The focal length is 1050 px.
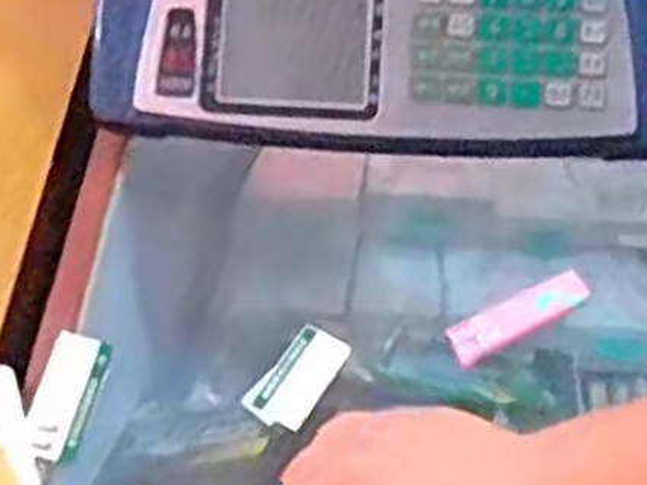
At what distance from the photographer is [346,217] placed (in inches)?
33.22

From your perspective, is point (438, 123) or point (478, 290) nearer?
point (438, 123)

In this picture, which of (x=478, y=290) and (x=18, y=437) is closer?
(x=18, y=437)

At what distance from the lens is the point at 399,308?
807mm

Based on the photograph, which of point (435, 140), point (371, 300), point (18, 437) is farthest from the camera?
point (371, 300)

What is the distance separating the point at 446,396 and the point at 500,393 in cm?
4.3

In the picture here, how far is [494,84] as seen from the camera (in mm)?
607

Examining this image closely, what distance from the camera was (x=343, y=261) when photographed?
0.818 m

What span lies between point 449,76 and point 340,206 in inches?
9.99

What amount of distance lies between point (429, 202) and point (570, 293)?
1.109 feet

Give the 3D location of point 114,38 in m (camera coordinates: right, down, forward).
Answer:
(-0.121, -0.119, 0.622)

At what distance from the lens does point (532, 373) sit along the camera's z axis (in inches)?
30.48

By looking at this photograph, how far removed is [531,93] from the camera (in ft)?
1.986

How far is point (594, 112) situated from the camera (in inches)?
23.56

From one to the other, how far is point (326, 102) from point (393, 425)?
8.68 inches

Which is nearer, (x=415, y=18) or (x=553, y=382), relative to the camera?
(x=415, y=18)

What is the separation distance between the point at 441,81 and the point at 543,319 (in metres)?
0.150

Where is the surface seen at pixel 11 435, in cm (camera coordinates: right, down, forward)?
(-15.1, 9.3, 54.9)

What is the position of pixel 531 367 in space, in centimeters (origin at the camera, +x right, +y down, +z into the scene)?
(15.3, 9.2, 77.5)

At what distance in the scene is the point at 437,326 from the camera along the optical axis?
2.496 feet

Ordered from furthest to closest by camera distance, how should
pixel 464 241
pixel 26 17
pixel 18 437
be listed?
pixel 464 241
pixel 26 17
pixel 18 437

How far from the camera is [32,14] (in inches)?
28.01

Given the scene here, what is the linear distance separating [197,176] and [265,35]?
186 mm
